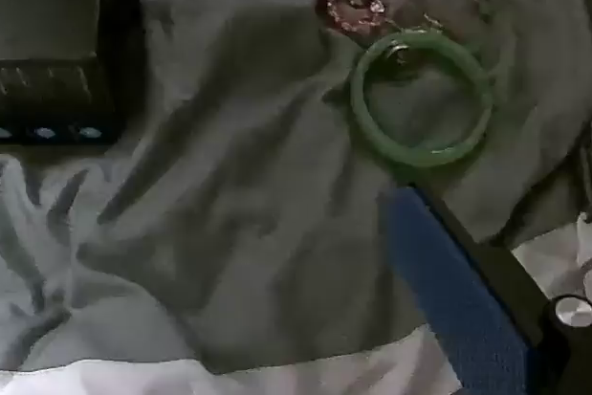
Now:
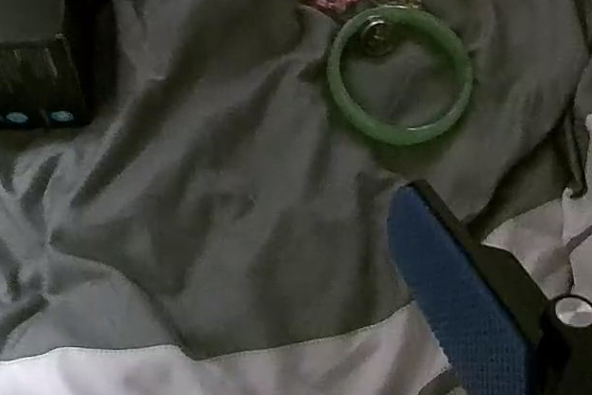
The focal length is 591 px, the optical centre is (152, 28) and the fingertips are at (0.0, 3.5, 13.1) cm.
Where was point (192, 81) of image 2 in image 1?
[219, 101]
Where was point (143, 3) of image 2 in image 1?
[172, 23]
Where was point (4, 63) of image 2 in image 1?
[36, 80]
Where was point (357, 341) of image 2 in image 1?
[374, 359]
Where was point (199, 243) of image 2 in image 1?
[222, 260]
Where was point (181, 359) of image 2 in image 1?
[201, 373]
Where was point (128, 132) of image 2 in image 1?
[156, 150]
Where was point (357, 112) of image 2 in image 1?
[379, 134]
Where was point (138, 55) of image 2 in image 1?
[166, 75]
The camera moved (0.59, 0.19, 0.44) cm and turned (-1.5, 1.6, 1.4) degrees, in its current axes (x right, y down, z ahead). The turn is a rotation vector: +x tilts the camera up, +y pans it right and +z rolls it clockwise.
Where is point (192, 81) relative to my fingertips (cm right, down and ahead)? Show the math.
In image 1: (219, 101)
Lens distortion: small
With the camera's turn undone = (219, 101) rotated by (1.5, -1.6, -1.4) degrees = (204, 84)
Disparity in x = 204 - 192 = 12 px
Pixels from centre = 204 - 152 = 52 px
Depth = (focal length * move right - pixels from centre * move ahead) / disparity = (591 * 0.59 - 52 * 0.44) / 12 = (348.69 - 22.88) / 12 = 325.81 / 12 = 27.2 cm
Right of the camera = (x - centre x) * depth / focal length = (192 - 152) * 27.2 / 591 = 1.8 cm
Down from the camera = (y - centre y) * depth / focal length = (81 - 28) * 27.2 / 591 = 2.4 cm
Offset = (right, down, depth) - fingertips = (1.8, 2.4, 27.2) - (0.0, 3.5, 13.1) = (1.8, -1.1, 14.1) cm
If I closed now, would that point be between the fingertips? no
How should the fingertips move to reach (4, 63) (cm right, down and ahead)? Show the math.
In image 1: (36, 80)
Lens distortion: too large to triangulate
Depth ≈ 22.4 cm
Right of the camera = (x - centre x) * depth / focal length = (4 - 152) * 22.4 / 591 = -5.6 cm
Down from the camera = (y - centre y) * depth / focal length = (63 - 28) * 22.4 / 591 = 1.3 cm
Offset = (right, down, depth) - fingertips = (-5.6, 1.3, 22.4) - (0.0, 3.5, 13.1) = (-5.6, -2.2, 9.3) cm
If I closed now, would that point be between the fingertips? no
